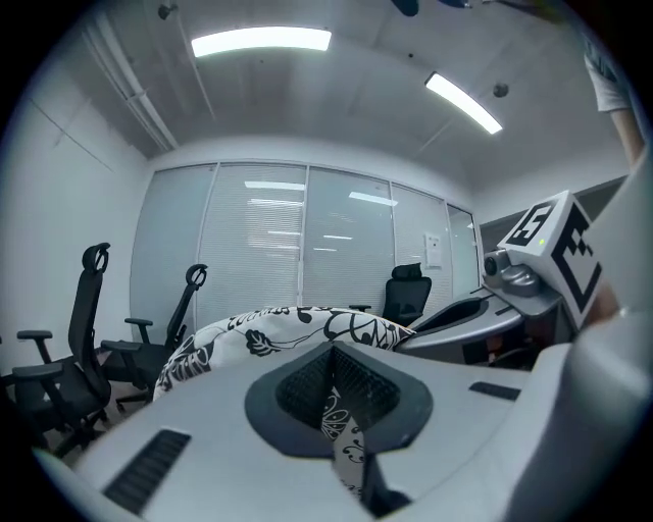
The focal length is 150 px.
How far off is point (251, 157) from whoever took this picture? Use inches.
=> Somewhere near 60.9 in.
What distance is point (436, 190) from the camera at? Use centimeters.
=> 206.1 cm, roughly.
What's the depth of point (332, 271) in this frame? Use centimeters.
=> Its depth is about 157.1 cm.
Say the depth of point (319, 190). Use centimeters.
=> Approximately 165.0 cm.
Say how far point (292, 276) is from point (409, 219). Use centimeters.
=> It comes to 163.6 cm.
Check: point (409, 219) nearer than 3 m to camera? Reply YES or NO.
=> YES
